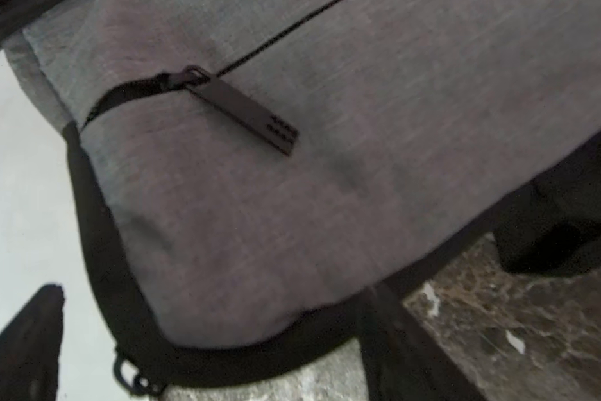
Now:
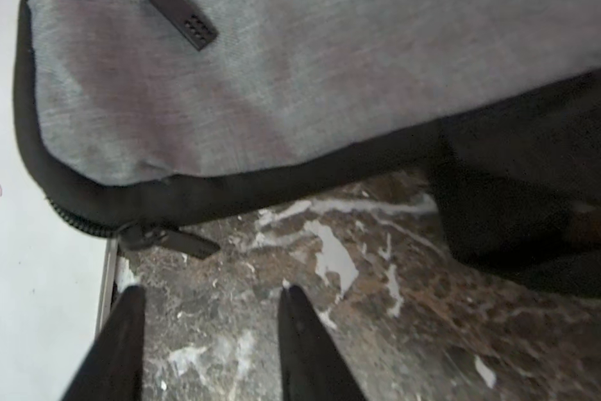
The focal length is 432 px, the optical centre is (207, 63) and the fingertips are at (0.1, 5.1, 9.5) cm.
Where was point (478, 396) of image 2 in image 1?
[514, 363]
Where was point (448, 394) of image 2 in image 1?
[491, 369]
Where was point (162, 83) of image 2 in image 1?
[257, 204]
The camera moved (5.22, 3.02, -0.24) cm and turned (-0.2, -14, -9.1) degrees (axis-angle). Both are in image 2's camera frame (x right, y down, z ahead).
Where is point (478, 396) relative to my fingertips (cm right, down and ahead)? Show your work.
Same point in image 1: (514, 363)
Lens distortion: small
Corrected for the turn = (514, 363) rotated by (0.2, 14, 9.1) degrees = (638, 494)
Parallax in x = 638 - 478 = 160 px
Pixels from centre = 638 - 207 = 431 px
Depth = (focal length * move right - pixels from centre * move ahead) / parallax = (432 * 5.22 - 431 * (-0.24)) / 160 = (2255.04 - (-103.44)) / 160 = 2358.48 / 160 = 14.7 cm
Right of the camera ≈ 9.2 cm
Down from the camera ≈ 10.6 cm
Offset = (right, down, depth) - fingertips = (9.2, 10.6, 14.7) - (0.1, 5.1, 9.5) = (9.1, 5.5, 5.2) cm
Between the fingers? no
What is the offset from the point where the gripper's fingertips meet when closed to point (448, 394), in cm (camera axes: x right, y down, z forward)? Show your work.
Same point in image 1: (491, 369)
Lens distortion: small
Corrected for the turn = (491, 369) rotated by (0.2, 14, 9.1) degrees = (604, 490)
Parallax in x = 604 - 448 = 156 px
Pixels from centre = 604 - 207 = 397 px
Depth = (focal length * move right - pixels from centre * move ahead) / parallax = (432 * 5.22 - 397 * (-0.24)) / 156 = (2255.04 - (-95.28)) / 156 = 2350.32 / 156 = 15.1 cm
Right of the camera ≈ 8.4 cm
Down from the camera ≈ 10.8 cm
Offset = (right, down, depth) - fingertips = (8.4, 10.8, 15.1) - (0.1, 5.1, 9.5) = (8.3, 5.7, 5.6) cm
Between the fingers? no
